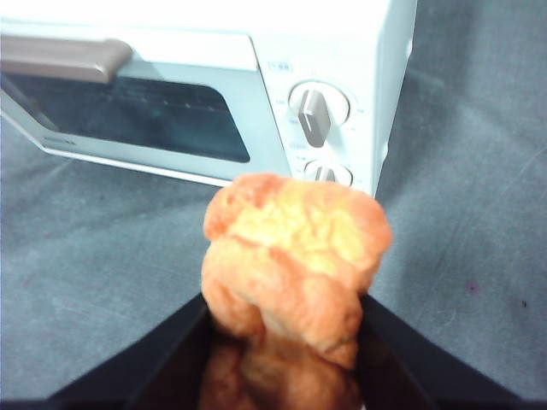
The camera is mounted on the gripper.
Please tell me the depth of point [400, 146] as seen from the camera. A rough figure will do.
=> 390 mm.
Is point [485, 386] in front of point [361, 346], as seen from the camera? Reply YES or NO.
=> YES.
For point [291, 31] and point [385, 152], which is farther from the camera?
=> Point [385, 152].
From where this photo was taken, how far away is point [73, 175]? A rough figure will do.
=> 449 mm.
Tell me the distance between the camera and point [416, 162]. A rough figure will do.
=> 377 mm.
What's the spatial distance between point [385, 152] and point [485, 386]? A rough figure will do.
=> 276 mm.
